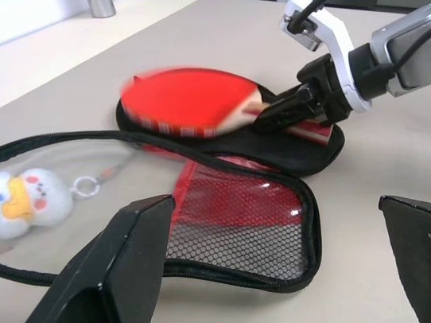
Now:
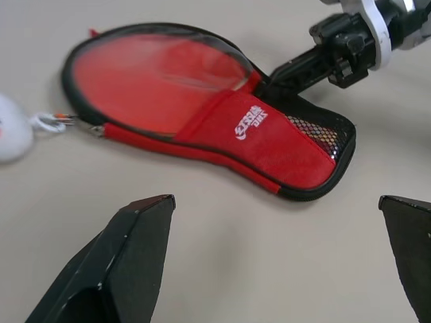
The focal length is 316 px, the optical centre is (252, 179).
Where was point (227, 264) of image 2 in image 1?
[240, 306]
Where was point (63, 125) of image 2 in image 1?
[98, 187]
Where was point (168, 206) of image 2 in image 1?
on the gripper
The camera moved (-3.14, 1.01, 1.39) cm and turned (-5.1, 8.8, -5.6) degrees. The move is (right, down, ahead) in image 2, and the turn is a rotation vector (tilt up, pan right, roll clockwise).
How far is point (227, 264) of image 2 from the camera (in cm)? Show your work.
Same point in image 1: (240, 306)
Lens distortion: small
With the camera's turn undone = (240, 306) rotated by (5.1, -8.8, 5.6) degrees = (181, 272)
Shift in x = 181 - 227 = -46 px
Pixels from centre = 181 - 252 = -71 px
Depth = (focal length * move right - pixels from centre * move ahead) / shift = (316 * (-3.14) - (-71) * 1.39) / (-46) = (-992.24 - (-98.69)) / (-46) = -893.55 / (-46) = 19.4 cm
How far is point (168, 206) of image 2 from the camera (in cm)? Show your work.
Same point in image 1: it moves with the camera, so can't triangulate
Depth by eye ≈ 9.9 cm
